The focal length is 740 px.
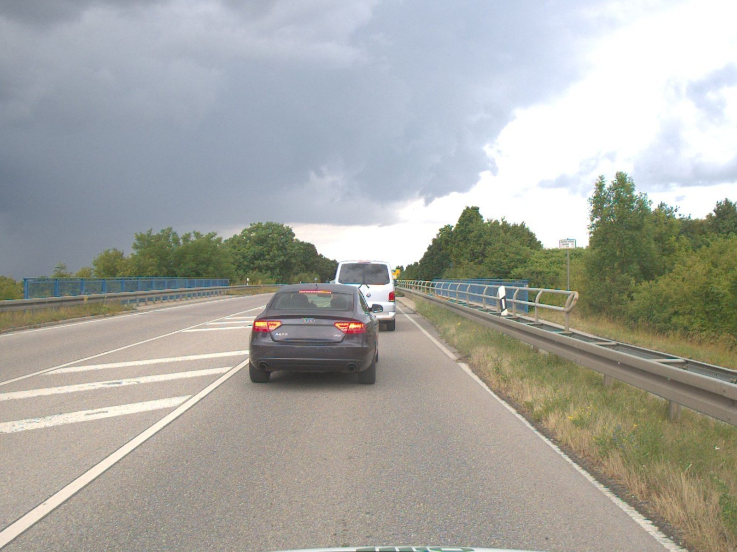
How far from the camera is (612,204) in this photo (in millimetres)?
25005

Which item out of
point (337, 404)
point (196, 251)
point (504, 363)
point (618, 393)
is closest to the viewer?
point (618, 393)

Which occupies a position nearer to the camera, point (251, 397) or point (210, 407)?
point (210, 407)

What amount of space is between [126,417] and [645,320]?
50.9 feet

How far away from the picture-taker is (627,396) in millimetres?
7745

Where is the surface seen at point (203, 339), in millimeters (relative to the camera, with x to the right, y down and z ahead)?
(-3969, 1461, 17911)

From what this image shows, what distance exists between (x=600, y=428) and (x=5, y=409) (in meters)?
6.44

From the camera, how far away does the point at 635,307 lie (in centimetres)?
1981

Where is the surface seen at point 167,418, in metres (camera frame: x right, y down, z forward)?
(-2.16, 1.47, 8.05)

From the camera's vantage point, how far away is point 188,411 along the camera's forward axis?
8.51m

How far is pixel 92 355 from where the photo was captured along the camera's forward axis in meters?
14.3

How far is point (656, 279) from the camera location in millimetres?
23358

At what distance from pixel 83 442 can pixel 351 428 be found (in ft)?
8.38

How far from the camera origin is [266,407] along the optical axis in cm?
897

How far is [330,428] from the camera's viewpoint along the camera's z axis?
7594 millimetres

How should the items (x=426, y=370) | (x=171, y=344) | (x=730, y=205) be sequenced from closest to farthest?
(x=426, y=370) < (x=171, y=344) < (x=730, y=205)

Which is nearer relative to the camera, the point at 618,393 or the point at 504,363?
the point at 618,393

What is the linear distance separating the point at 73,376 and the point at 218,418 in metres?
4.20

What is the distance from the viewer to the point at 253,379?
10.8m

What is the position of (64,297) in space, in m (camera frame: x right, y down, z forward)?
(-9.86, 0.66, 24.22)

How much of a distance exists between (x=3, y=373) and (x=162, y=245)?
1838 inches

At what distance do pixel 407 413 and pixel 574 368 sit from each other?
10.8 ft

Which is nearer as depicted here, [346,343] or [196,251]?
[346,343]
